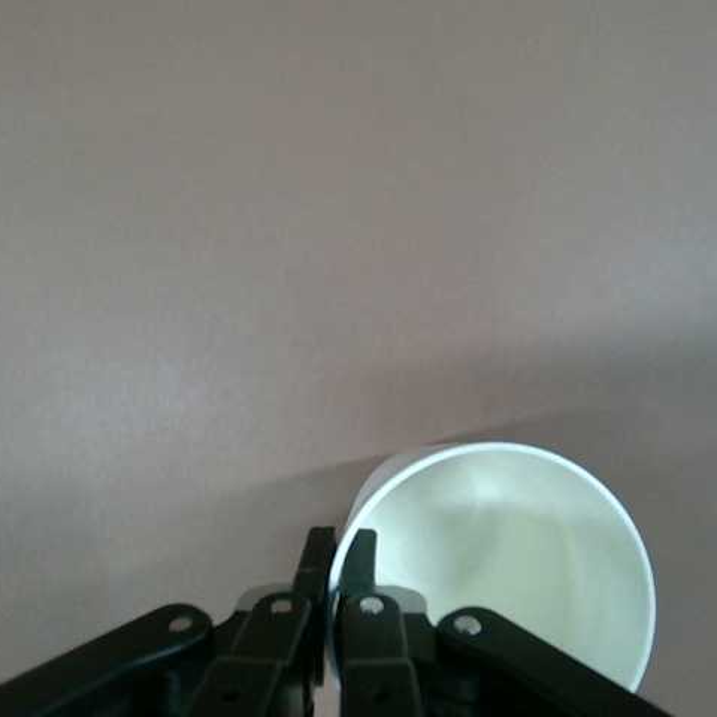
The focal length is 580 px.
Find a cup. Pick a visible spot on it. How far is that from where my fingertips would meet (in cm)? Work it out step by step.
Where the fingertips would meet: pixel (340, 583), depth ≈ 16.4 cm
Cup: pixel (507, 529), depth ≈ 20.8 cm
Forward = object depth - fingertip depth = 20.8 - 16.4 = 4.4 cm
Right of the fingertips ≈ 5.7 cm
Down from the fingertips ≈ -0.3 cm
Distance = sqrt(forward^2 + right^2 + down^2) = sqrt(4.4^2 + 5.7^2 + (-0.3)^2) = 7.2 cm
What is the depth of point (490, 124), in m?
0.241
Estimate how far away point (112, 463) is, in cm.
23.1
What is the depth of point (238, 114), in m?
0.239
